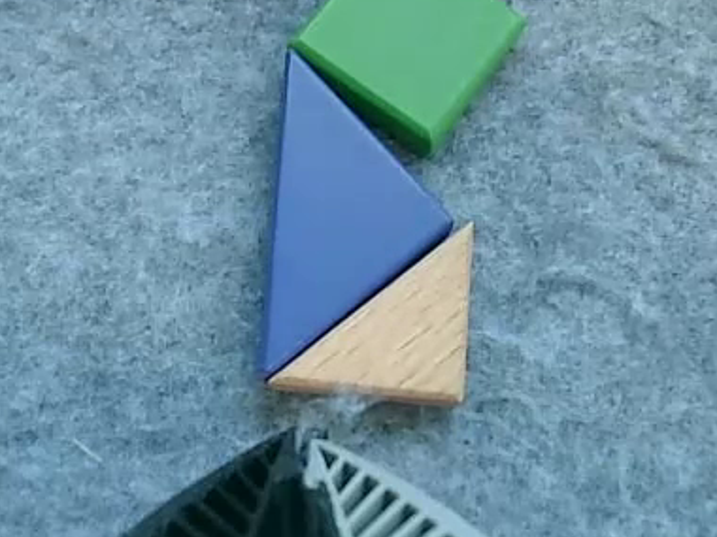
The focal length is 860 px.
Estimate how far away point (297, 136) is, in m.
0.154
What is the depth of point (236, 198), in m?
0.156
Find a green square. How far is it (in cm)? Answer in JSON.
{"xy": [410, 36], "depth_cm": 16.0}
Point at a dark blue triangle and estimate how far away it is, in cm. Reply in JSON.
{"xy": [338, 227], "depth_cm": 15.1}
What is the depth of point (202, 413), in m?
0.144
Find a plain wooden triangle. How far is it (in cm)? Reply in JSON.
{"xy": [402, 347], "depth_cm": 14.5}
